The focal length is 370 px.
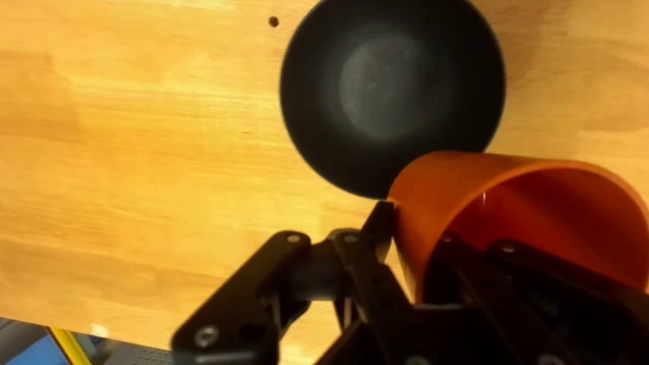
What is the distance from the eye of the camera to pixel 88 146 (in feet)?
1.413

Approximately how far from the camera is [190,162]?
1.360 ft

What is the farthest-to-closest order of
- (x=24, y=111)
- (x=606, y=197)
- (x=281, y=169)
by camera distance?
(x=24, y=111), (x=281, y=169), (x=606, y=197)

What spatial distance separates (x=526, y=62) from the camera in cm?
32.0

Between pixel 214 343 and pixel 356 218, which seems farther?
pixel 356 218

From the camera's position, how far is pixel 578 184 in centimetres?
14.3

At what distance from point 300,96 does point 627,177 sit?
1.008 feet

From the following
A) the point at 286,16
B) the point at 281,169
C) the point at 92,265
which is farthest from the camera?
the point at 92,265

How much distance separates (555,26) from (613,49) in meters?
0.051

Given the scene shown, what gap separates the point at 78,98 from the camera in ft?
1.344

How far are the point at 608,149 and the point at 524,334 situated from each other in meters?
0.342

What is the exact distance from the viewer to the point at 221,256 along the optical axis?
1.500ft

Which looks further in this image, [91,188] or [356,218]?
[91,188]

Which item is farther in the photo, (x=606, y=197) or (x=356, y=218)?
(x=356, y=218)

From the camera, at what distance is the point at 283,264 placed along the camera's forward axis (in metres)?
0.110

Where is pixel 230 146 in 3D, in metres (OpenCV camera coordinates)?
(-0.102, -0.041, 0.398)

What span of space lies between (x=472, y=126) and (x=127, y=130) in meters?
0.358

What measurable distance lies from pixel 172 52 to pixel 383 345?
0.377 m

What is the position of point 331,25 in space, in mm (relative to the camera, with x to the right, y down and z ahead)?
(5, -130, 304)

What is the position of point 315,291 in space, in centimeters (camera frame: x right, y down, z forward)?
(-0.3, 3.3, 11.6)

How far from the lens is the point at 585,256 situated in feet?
0.487

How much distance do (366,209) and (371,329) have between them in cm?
31.9

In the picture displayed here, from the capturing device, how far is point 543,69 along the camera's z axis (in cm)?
31.9
